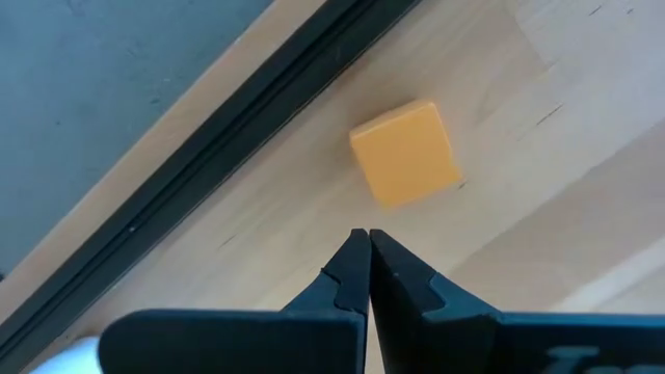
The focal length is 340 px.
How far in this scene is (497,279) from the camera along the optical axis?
0.16 metres

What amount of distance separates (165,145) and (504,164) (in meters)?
0.14

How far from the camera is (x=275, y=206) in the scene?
0.503ft

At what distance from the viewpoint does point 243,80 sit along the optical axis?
0.13m

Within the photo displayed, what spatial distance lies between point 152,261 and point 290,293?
0.07 meters

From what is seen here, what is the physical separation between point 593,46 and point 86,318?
0.27 m

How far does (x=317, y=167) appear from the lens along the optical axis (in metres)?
0.15

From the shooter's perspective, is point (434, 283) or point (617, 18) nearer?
point (434, 283)

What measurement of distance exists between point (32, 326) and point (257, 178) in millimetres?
133

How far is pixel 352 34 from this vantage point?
12.3 centimetres

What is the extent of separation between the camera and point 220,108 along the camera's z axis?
129 millimetres

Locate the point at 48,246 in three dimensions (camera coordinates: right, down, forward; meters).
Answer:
(-0.132, 0.026, 0.153)

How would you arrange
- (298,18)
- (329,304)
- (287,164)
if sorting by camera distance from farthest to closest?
(287,164) → (298,18) → (329,304)

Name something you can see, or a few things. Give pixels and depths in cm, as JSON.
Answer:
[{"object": "orange block", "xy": [404, 153], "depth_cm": 11.7}]

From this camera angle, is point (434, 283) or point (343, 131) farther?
point (343, 131)

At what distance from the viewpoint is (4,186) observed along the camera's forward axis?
10.42 inches

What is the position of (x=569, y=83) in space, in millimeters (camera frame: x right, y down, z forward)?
(96, -44, 136)

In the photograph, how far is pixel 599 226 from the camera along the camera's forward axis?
15.1cm
